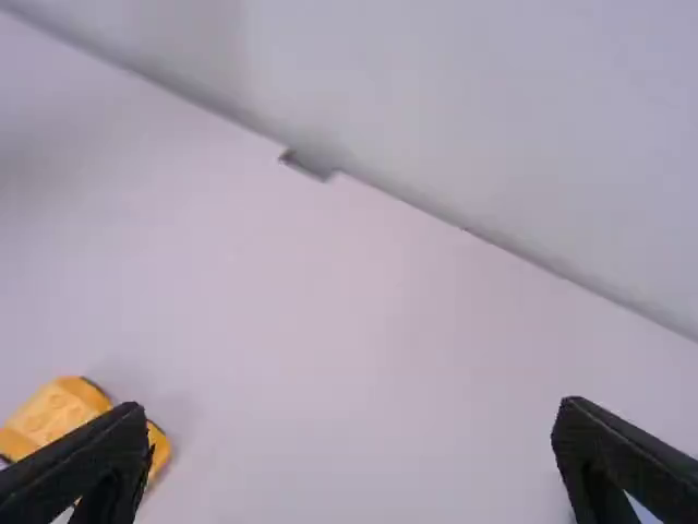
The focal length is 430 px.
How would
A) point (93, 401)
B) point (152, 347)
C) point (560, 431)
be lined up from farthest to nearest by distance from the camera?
point (152, 347) > point (93, 401) > point (560, 431)

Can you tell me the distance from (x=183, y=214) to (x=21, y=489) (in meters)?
0.389

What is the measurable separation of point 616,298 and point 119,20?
2.284 feet

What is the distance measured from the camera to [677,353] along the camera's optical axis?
46.8cm

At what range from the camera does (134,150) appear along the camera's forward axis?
18.09 inches

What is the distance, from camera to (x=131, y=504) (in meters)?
0.087

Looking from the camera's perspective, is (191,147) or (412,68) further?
(191,147)

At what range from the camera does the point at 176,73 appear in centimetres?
54.3

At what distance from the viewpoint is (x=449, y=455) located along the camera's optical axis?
1.109 feet

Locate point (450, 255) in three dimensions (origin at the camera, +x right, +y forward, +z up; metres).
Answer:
(0.111, 0.475, 0.012)

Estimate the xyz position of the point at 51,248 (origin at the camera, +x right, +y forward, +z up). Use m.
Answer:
(-0.258, 0.366, 0.016)

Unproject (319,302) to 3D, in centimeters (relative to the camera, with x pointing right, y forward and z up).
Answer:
(-2.9, 39.7, -3.3)

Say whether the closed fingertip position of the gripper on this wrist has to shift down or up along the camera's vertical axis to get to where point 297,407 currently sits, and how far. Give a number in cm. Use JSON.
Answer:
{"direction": "down", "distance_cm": 7.5}

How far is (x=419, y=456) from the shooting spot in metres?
0.332

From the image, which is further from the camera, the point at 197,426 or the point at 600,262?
the point at 600,262

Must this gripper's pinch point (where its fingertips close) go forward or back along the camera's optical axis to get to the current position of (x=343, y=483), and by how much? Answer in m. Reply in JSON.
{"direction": "forward", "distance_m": 0.214}

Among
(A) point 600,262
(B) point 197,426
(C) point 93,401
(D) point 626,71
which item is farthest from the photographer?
(A) point 600,262

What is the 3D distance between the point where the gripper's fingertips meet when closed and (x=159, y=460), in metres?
0.233

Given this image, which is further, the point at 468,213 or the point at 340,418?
the point at 468,213

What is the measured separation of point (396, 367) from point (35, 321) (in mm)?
290

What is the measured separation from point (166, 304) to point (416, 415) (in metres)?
0.229

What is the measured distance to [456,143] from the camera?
1.512 feet

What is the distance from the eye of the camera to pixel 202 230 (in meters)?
0.415

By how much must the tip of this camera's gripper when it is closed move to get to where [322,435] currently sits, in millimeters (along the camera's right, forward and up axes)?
(-22, 230, -93)

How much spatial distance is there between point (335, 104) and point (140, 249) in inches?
10.33

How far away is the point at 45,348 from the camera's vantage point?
0.315 m

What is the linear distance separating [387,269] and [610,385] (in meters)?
0.247
